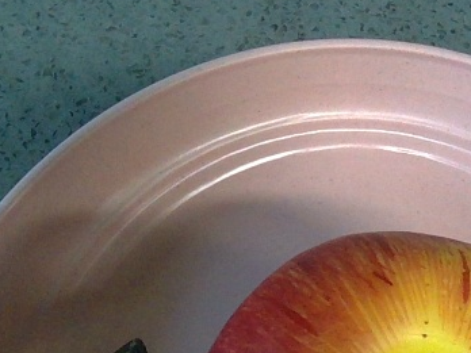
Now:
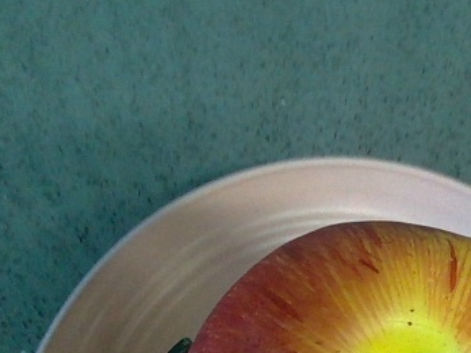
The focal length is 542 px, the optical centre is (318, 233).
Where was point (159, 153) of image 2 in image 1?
[132, 40]
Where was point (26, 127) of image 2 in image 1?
out of view
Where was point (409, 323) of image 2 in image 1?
moved
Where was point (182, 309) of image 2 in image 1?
[153, 237]
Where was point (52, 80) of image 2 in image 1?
out of view
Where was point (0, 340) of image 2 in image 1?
out of view
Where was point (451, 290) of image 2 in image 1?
moved
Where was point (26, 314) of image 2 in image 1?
out of view
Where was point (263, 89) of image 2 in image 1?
out of view
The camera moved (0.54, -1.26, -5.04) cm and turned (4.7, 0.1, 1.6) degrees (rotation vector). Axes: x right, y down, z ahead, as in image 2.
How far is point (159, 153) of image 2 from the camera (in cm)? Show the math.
In image 1: (132, 40)
Lens distortion: small
With the camera's turn undone = (132, 40) rotated by (-4.7, -0.1, -1.6) degrees = (131, 94)
Shift in y = 94 − 153 = -59 px
Pixels from centre = 94 − 233 = -139 px
Depth = (focal length × move down − pixels from centre × move ahead) ÷ shift = (542 × (-1.26) − (-139) × (-5.04)) ÷ (-59) = (-682.92 − 700.56) ÷ (-59) = -1383.48 ÷ (-59) = 23.4 cm
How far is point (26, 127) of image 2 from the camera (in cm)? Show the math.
In image 1: out of view, so can't triangulate
Estimated depth ≈ 23.2 cm
